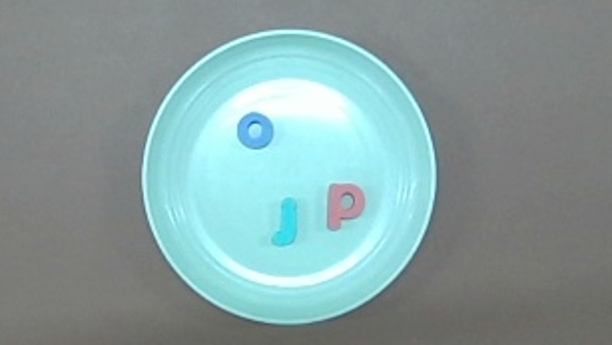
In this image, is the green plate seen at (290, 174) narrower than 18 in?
Yep.
